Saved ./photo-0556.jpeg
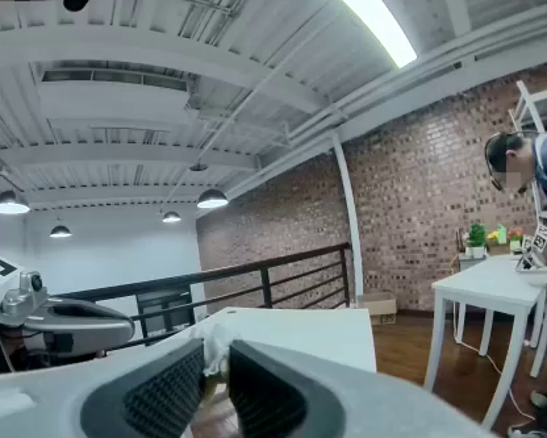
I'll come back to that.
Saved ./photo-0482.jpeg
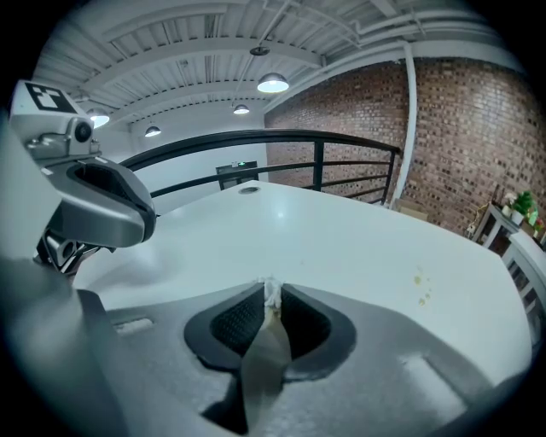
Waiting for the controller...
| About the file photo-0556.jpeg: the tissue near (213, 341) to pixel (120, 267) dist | 20.0 feet |
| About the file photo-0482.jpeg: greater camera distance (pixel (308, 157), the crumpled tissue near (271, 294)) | pixel (308, 157) |
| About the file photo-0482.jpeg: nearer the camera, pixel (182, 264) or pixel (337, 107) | pixel (182, 264) |
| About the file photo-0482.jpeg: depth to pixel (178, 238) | 0.6 feet |
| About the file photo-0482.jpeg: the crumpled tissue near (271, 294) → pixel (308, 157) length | 11.9 feet |
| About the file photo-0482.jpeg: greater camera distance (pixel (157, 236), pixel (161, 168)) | pixel (161, 168) |
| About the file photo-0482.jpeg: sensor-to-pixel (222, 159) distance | 15.6 feet |
